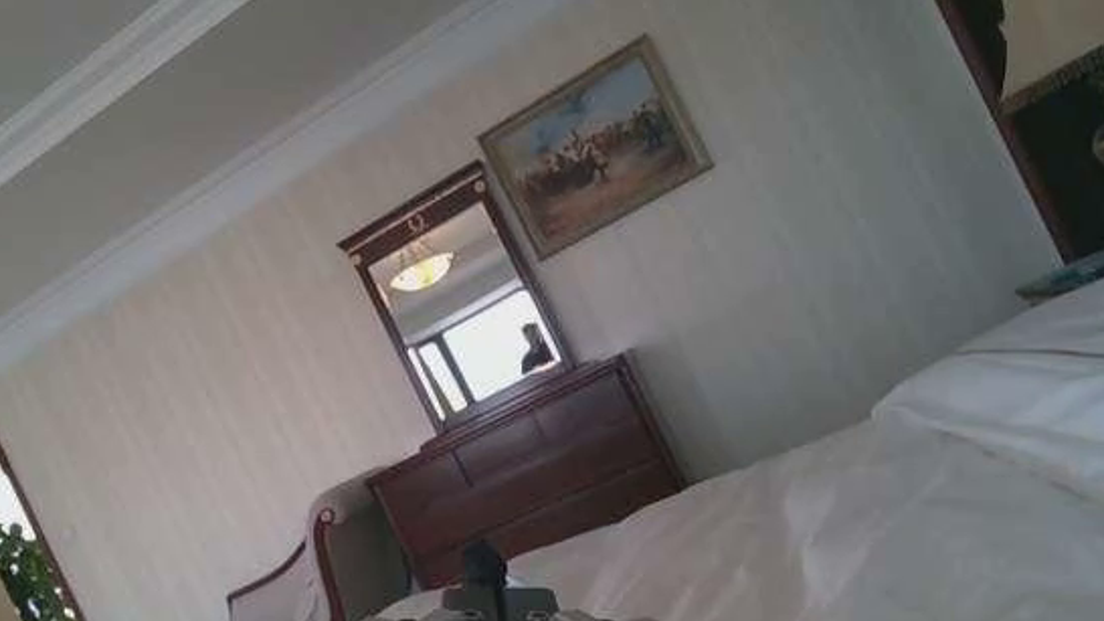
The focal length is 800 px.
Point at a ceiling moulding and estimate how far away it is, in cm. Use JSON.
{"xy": [405, 87], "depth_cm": 346.9}
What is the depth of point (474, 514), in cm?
312.4
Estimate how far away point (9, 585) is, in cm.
466.4
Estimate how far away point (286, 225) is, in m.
3.70
